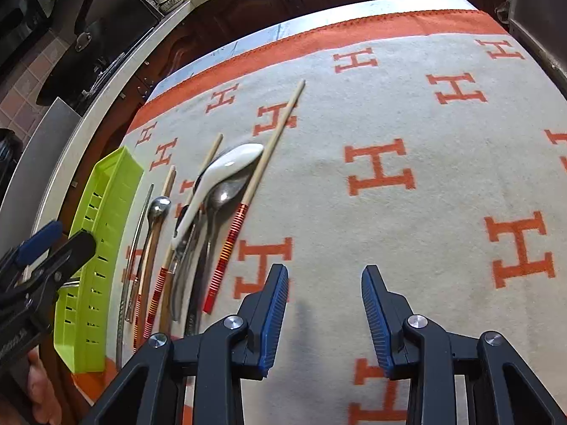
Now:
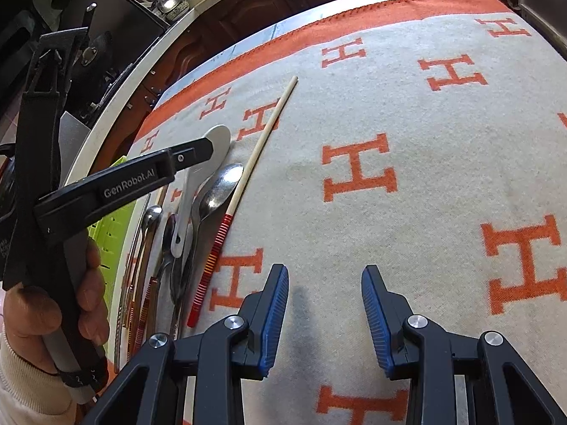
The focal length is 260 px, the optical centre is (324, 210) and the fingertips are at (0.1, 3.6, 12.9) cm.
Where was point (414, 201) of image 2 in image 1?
[430, 197]
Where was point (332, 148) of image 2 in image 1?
[354, 148]
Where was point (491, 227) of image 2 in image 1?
[492, 219]
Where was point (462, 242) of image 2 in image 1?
[470, 231]
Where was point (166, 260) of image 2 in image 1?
[179, 251]
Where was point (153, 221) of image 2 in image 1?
[161, 212]
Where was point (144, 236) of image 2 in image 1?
[151, 227]
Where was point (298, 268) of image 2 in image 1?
[330, 254]
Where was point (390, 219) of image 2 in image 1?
[410, 212]
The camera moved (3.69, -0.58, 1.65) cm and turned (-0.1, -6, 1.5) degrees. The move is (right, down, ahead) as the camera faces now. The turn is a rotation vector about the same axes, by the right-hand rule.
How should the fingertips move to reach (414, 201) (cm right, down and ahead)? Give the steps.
Match in image 1: (430, 197)
Lens distortion: too large to triangulate
Estimated depth ≈ 13.7 cm
Right of the camera ≈ 5.0 cm
Down from the camera ≈ -0.5 cm
Offset = (right, down, depth) - fingertips = (5.0, -0.5, 13.7) - (0.1, 3.6, 12.9) = (4.9, -4.1, 0.8) cm
Would closing now pinch that exact spot? no
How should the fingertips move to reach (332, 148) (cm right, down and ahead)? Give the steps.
Match in image 1: (354, 148)
Lens distortion: small
With the camera's turn undone = (354, 148) rotated by (0.1, 6, -1.5) degrees = (380, 145)
Parallax in x = 380 - 332 = 48 px
Pixels from centre = 380 - 324 = 56 px
Depth = (focal length * move right - pixels from centre * move ahead) / parallax = (260 * 3.69 - 56 * 1.65) / 48 = (959.4 - 92.4) / 48 = 867 / 48 = 18.1 cm
Right of the camera = (x - centre x) * depth / focal length = (332 - 324) * 18.1 / 260 = 0.6 cm
Down from the camera = (y - centre y) * depth / focal length = (148 - 210) * 18.1 / 260 = -4.3 cm
Offset = (right, down, depth) - fingertips = (0.6, -4.3, 18.1) - (0.1, 3.6, 12.9) = (0.5, -7.9, 5.2) cm
Would closing now pinch that exact spot? no
